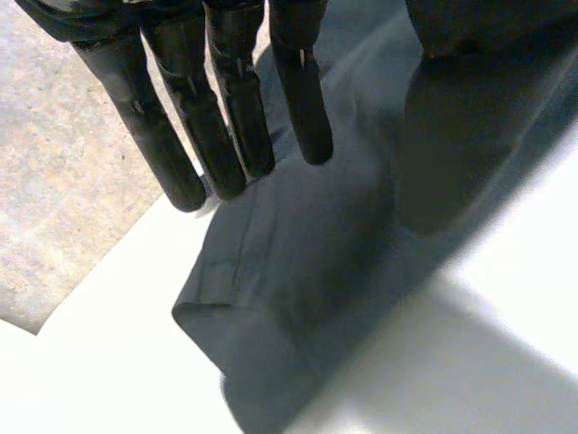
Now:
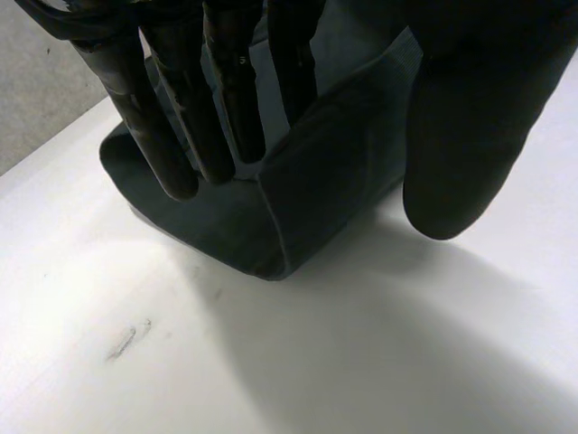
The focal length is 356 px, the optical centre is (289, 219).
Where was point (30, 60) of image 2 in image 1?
[110, 168]
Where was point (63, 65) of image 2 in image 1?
[135, 166]
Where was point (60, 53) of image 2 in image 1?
[132, 157]
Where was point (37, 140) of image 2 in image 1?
[120, 232]
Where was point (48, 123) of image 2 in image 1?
[127, 216]
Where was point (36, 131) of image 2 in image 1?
[119, 225]
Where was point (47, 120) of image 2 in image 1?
[126, 214]
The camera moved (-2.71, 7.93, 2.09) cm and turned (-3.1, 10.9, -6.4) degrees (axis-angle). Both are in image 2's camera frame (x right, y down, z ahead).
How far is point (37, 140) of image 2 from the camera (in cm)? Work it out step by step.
Match in image 1: (120, 232)
Lens distortion: small
Without the rotation = (120, 232) rotated by (3.1, -10.9, 6.4) degrees = (28, 188)
Disparity in y = 188 - 140 = 48 px
Pixels from centre = 188 - 219 = -31 px
Depth = (focal length × move down - pixels from centre × move ahead) / disparity = (356 × 7.93 - (-31) × 2.09) / 48 = (2823.08 - (-64.79)) / 48 = 2887.87 / 48 = 60.2 cm
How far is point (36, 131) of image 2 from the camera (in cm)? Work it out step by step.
Match in image 1: (119, 225)
Lens distortion: small
Without the rotation = (119, 225) rotated by (3.1, -10.9, 6.4) degrees = (28, 180)
Disparity in y = 180 - 131 = 49 px
Pixels from centre = 180 - 219 = -39 px
Depth = (focal length × move down - pixels from centre × move ahead) / disparity = (356 × 7.93 - (-39) × 2.09) / 49 = (2823.08 - (-81.51)) / 49 = 2904.59 / 49 = 59.3 cm
